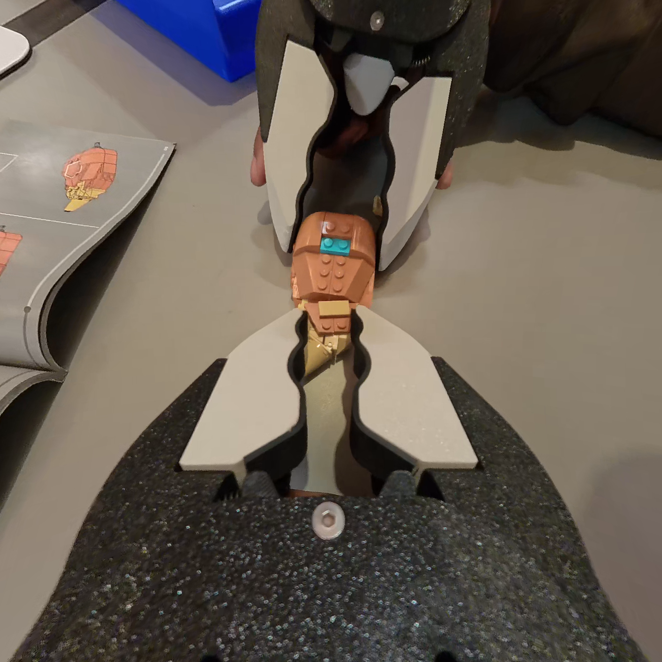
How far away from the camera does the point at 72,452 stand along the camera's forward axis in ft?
0.45

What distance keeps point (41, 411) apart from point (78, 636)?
0.516ft

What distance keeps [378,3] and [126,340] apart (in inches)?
7.92

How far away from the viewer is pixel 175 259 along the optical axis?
179 mm

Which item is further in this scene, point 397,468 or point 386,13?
point 386,13

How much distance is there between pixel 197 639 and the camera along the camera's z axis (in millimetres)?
38

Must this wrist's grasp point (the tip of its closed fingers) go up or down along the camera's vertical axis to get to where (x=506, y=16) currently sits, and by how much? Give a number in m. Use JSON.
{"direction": "up", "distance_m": 0.187}

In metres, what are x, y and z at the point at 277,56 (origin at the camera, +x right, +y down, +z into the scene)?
(-0.024, -0.124, 0.126)

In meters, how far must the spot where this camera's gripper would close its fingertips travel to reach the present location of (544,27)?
0.23

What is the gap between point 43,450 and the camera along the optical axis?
13.8 cm

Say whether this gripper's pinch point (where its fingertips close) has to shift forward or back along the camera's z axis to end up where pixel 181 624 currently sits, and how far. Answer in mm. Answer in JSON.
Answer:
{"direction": "back", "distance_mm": 105}

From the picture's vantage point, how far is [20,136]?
0.21 m

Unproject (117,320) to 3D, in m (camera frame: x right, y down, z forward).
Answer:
(-0.126, -0.006, 0.163)

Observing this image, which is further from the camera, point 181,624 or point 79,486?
point 79,486

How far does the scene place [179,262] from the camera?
0.18 m

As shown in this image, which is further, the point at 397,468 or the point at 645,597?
the point at 645,597

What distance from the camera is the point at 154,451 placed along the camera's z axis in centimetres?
6.5

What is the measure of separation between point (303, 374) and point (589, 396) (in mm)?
166

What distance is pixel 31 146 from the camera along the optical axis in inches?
8.03

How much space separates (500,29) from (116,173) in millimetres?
275

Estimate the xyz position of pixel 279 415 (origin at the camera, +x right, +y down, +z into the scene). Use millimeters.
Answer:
(-14, 23, 74)

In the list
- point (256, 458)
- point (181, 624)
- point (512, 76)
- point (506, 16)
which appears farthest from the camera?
point (512, 76)

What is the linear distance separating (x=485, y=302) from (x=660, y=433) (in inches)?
4.45

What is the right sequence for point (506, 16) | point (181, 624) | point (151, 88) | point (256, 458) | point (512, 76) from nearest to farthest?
point (181, 624)
point (256, 458)
point (506, 16)
point (512, 76)
point (151, 88)

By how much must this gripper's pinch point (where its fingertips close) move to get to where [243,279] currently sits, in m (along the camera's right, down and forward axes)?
(-0.055, -0.023, 0.032)

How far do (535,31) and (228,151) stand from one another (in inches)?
8.64

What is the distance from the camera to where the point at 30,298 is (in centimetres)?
13.4
